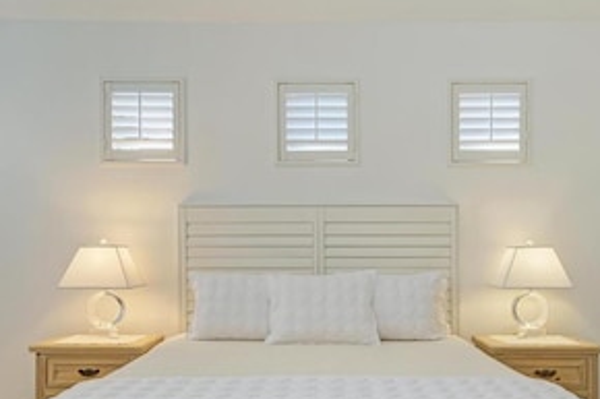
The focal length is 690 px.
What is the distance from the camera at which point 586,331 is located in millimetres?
4546

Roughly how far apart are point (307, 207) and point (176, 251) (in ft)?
3.01

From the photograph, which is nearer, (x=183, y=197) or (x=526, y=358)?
(x=526, y=358)

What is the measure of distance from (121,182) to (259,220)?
38.0 inches

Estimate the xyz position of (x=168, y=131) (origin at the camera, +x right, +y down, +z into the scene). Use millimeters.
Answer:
(-878, -446, 4710)

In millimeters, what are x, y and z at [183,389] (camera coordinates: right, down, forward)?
(-414, 677, 2410)

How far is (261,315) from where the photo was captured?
399 cm

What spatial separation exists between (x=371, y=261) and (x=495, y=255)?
0.84m

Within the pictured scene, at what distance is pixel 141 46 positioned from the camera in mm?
4754

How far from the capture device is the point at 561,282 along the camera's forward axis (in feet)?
13.7

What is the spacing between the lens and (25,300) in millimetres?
4627

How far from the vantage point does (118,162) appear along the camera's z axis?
4692mm

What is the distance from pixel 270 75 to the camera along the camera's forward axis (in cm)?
473

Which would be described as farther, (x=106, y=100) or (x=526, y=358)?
(x=106, y=100)

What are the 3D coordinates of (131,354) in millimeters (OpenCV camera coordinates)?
(-973, 902, 3956)

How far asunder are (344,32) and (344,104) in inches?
18.9

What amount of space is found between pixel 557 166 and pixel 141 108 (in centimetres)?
282

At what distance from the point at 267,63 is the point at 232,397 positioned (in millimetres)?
2910

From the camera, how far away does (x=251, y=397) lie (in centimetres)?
228

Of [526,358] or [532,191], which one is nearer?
[526,358]

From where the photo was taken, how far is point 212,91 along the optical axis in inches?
186
